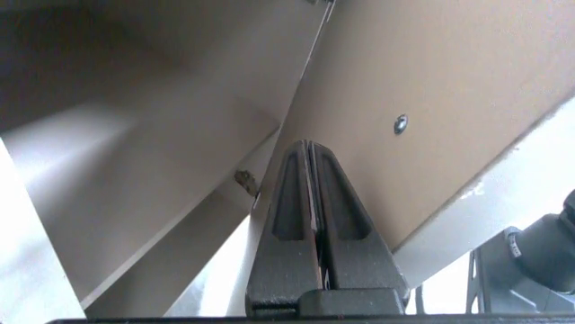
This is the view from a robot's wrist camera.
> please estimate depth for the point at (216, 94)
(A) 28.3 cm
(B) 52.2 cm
B
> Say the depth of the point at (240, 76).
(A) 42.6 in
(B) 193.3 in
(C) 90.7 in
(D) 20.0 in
D
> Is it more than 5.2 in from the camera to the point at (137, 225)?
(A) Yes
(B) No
A
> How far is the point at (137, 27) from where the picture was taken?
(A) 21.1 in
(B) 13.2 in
A
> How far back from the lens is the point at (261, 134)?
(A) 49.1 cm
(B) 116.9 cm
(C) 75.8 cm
A
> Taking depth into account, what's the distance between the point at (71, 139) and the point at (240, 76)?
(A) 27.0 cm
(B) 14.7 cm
A
